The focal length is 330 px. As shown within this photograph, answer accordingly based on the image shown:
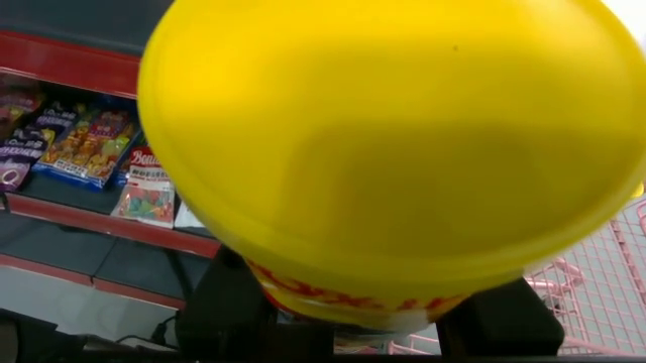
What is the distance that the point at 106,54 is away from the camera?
30.1 cm

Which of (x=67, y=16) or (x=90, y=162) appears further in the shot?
(x=90, y=162)

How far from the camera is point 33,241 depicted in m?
1.030

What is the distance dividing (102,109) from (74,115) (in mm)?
71

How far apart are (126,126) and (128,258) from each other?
46.8 centimetres

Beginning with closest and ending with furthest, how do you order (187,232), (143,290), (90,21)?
(90,21) < (187,232) < (143,290)

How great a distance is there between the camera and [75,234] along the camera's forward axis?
1.047 m

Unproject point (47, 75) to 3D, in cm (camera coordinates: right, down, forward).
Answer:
(-26.4, -10.5, 32.3)

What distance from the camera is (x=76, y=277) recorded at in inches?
39.44

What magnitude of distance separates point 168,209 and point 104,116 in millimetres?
294

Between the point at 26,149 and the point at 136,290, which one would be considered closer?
the point at 26,149

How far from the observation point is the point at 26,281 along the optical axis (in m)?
1.029

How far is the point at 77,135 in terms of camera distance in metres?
0.727

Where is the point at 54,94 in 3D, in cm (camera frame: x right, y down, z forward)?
(-65.2, -21.7, 81.4)

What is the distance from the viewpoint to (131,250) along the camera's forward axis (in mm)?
1027

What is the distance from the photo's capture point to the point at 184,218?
660mm

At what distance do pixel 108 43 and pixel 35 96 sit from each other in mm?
714
